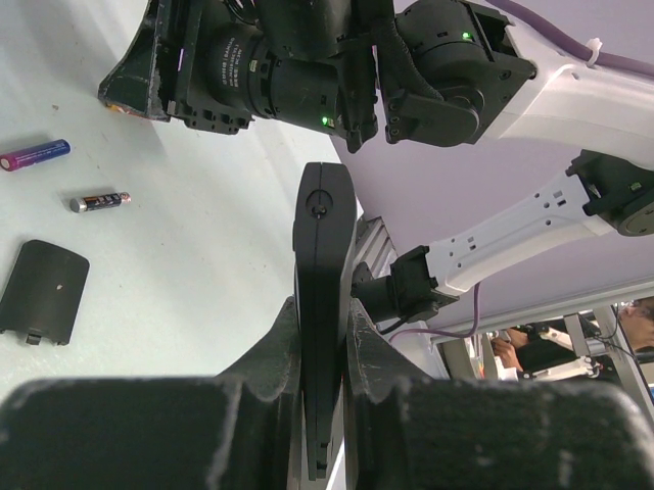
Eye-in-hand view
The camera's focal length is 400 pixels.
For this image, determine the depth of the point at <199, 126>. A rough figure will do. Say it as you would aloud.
Twenty-nine centimetres
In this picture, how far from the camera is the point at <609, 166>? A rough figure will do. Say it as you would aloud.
Thirty-six centimetres
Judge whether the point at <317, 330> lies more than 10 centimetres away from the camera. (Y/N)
N
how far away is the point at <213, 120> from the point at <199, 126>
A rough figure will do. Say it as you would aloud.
One centimetre
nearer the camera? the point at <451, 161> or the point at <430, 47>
The point at <430, 47>
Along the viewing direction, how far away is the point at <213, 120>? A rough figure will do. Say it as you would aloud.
Thirty centimetres
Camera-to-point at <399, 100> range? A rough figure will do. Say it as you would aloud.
Twenty-three centimetres
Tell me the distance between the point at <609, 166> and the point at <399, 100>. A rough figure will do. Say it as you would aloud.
Twenty-six centimetres
